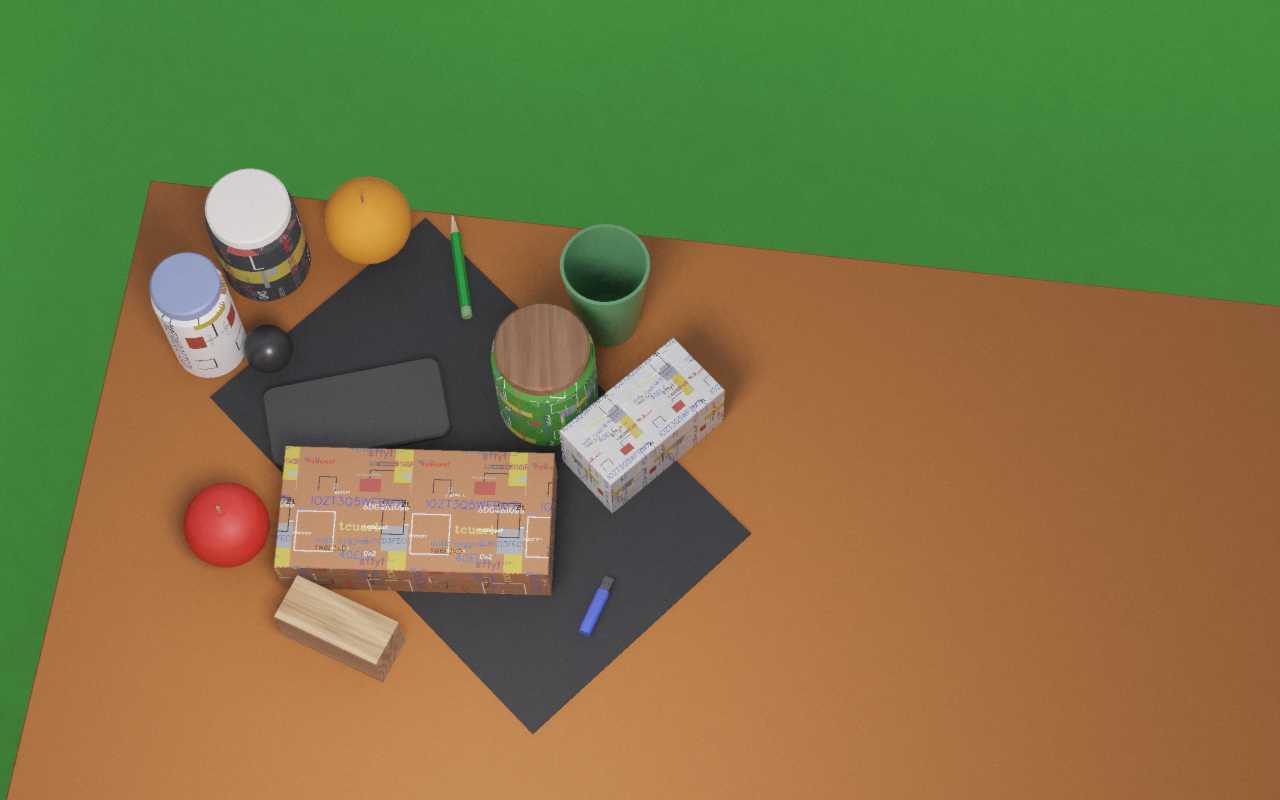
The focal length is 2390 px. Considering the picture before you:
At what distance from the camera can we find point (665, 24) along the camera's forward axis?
2952mm

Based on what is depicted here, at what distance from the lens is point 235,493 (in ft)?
6.551

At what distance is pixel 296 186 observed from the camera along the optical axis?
9.423 ft

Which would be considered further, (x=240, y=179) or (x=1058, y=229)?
(x=1058, y=229)

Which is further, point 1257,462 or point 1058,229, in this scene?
point 1058,229

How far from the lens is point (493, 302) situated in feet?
6.975

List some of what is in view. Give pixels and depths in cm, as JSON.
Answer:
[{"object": "jar", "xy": [257, 235], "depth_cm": 202.6}, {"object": "block", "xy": [340, 628], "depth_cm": 195.8}]

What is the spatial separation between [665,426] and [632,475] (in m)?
0.050

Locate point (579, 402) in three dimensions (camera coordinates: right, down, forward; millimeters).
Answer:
(-51, 2, 2006)

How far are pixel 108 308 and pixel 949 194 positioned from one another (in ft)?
3.295

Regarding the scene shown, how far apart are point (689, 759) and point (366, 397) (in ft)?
1.391

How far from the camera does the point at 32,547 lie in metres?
2.700

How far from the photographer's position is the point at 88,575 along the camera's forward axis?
2.035 meters

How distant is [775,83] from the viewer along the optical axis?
114.87 inches

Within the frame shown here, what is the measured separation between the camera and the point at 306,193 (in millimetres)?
2868

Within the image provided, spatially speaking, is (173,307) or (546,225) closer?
(173,307)

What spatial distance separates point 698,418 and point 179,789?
0.527 m

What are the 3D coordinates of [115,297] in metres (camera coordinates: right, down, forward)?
(-0.618, -0.121, 2.819)
